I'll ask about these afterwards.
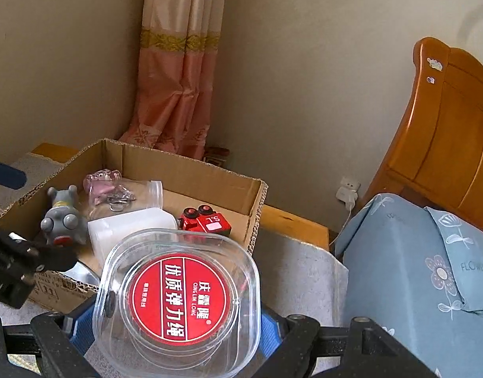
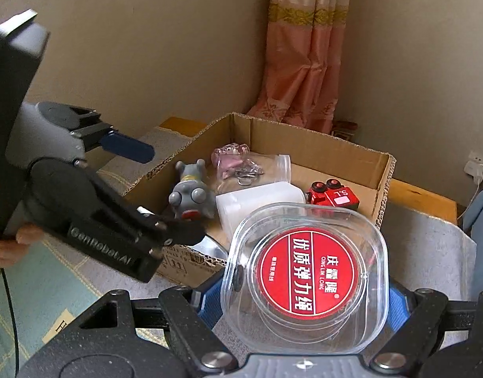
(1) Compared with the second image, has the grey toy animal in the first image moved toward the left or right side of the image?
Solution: left
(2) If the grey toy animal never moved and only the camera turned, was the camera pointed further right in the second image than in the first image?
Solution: no
